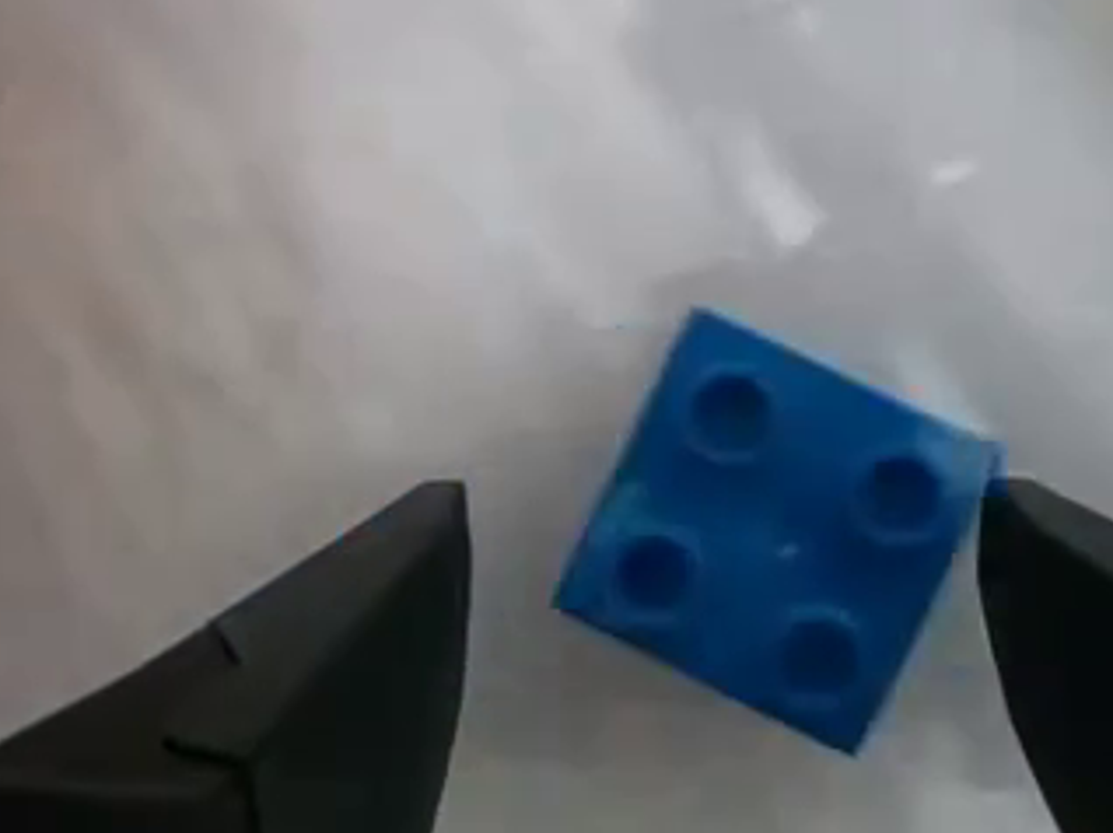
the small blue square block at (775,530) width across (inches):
1.2
